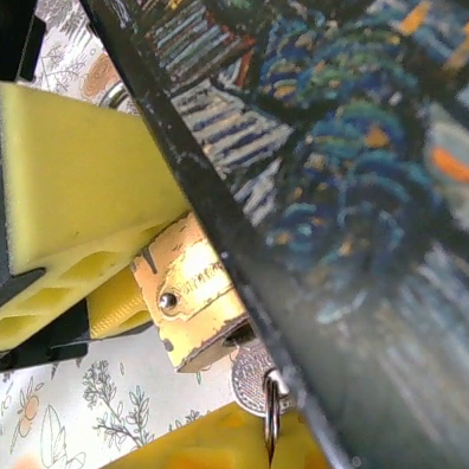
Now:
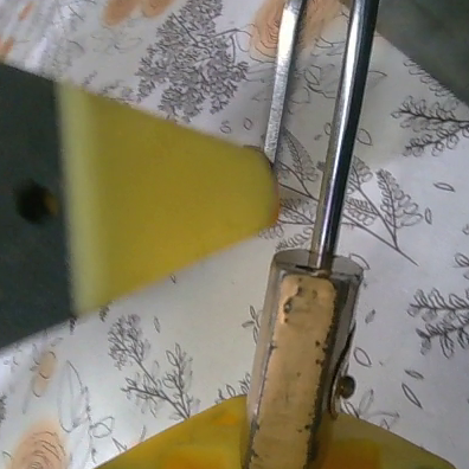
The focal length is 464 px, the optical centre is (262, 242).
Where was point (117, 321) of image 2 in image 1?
[90, 367]
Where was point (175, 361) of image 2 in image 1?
[136, 401]
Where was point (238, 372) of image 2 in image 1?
[184, 409]
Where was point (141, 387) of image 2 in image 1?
[108, 425]
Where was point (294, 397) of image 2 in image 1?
moved
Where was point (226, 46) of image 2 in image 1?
hidden
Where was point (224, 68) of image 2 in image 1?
hidden
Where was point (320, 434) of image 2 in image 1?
on the gripper
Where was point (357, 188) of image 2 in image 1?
hidden
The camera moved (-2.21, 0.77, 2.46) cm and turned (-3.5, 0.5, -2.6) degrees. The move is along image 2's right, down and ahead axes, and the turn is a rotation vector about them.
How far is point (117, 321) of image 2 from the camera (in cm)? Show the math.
In image 1: (90, 367)
Lens distortion: small
With the camera's turn undone = (90, 367) rotated by (3.5, -0.5, 2.6) degrees = (83, 330)
Shift in x = 83 − 117 = -34 px
Pixels from centre = 83 − 262 = -179 px
Depth = (focal length × move right − pixels from centre × move ahead) ÷ shift = (464 × (-2.21) − (-179) × 2.46) ÷ (-34) = (-1025.44 − (-440.34)) ÷ (-34) = -585.1 ÷ (-34) = 17.2 cm
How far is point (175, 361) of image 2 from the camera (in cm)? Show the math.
In image 1: (136, 401)
Lens distortion: small
With the camera's turn undone = (136, 401) rotated by (3.5, -0.5, 2.6) degrees = (128, 364)
Shift in x = 128 − 175 = -47 px
Pixels from centre = 128 − 262 = -134 px
Depth = (focal length × move right − pixels from centre × move ahead) ÷ shift = (464 × (-2.21) − (-134) × 2.46) ÷ (-47) = (-1025.44 − (-329.64)) ÷ (-47) = -695.8 ÷ (-47) = 14.8 cm
